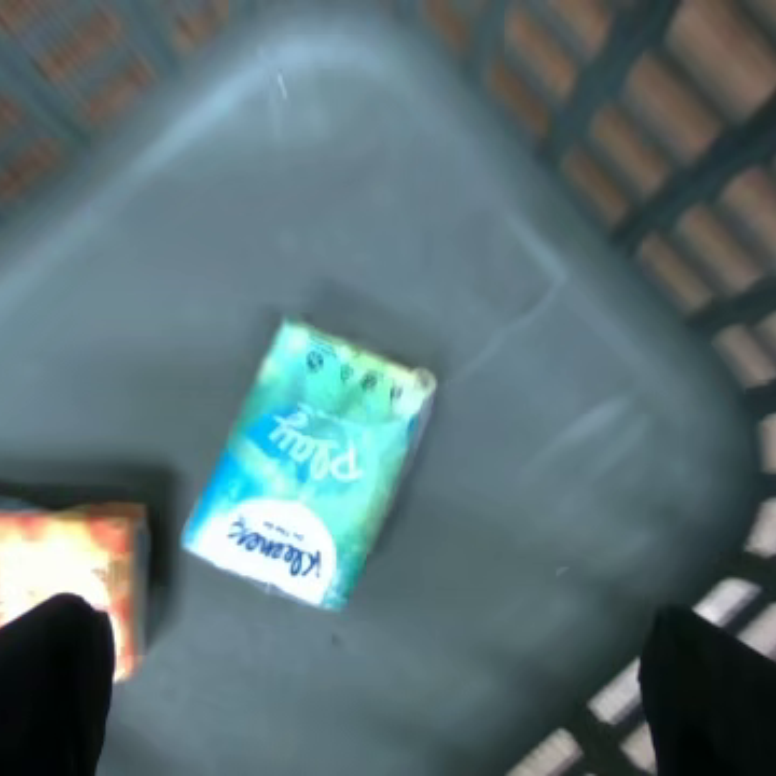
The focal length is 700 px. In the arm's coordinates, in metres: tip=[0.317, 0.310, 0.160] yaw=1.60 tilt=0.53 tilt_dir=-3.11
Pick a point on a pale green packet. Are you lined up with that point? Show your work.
Pale green packet: pixel (287, 518)
Spot straight below the gripper: (364, 534)
Offset right in the picture: about -0.023 m
Offset up in the picture: about 0.005 m
Picture right, in the arm's axes = (cos(yaw), sin(yaw)) = (cos(1.60), sin(1.60)) = (-0.029, 1.000)
Picture up, in the arm's axes = (-sin(yaw), cos(yaw)) = (-1.000, -0.029)
Move = offset right * picture right + offset up * picture up = -0.023 * (-0.029, 1.000) + 0.005 * (-1.000, -0.029) = (-0.004, -0.023) m
New position = tip + move = (0.317, 0.310) + (-0.004, -0.023) = (0.313, 0.287) m
Distance to move = sqrt((-0.004)^2 + (-0.023)^2) = 0.023 m
Lined up (within 0.02 m)? 0.023 >= 0.02, so no
